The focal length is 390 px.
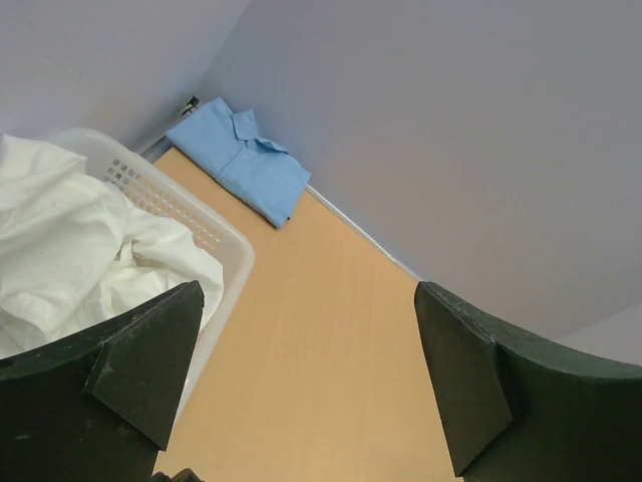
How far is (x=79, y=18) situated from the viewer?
12.51 inches

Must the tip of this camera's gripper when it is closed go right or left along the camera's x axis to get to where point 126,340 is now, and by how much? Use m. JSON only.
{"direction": "left", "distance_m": 0.042}

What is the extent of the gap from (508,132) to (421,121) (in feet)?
0.583

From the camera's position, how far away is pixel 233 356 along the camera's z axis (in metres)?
0.533

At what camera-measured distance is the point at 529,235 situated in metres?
0.944

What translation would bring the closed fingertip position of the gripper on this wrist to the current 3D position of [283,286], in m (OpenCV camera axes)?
(-0.064, 0.053, 0.531)

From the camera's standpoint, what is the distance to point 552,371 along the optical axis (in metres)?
0.064

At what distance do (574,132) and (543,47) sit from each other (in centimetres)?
18.5

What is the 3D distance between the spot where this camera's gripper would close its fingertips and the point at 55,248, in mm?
301

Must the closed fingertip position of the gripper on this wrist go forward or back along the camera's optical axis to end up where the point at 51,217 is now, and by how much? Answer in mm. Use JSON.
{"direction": "forward", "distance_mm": 185}

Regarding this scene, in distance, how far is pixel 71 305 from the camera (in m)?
0.338

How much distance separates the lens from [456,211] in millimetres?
939

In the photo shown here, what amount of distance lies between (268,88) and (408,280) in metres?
0.567

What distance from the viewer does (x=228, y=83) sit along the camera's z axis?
850 mm

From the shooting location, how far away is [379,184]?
0.933 meters

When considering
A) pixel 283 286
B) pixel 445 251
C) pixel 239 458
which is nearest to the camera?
pixel 239 458

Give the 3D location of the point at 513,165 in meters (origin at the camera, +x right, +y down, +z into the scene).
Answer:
(0.410, -0.176, 0.845)

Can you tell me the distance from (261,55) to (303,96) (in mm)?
117

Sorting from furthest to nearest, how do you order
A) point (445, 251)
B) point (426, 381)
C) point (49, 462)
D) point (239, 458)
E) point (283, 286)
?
point (445, 251) → point (426, 381) → point (283, 286) → point (239, 458) → point (49, 462)

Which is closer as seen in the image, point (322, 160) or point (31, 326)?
point (31, 326)

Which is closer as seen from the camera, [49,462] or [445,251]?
[49,462]

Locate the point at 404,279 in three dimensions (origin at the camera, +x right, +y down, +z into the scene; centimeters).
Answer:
(20.5, 8.3, 99.6)

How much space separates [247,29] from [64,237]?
605 millimetres

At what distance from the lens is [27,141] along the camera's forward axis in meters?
0.346

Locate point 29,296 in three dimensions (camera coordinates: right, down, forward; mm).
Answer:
(-241, 41, 318)

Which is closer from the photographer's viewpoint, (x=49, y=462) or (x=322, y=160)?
(x=49, y=462)

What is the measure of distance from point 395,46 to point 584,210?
1.825 ft
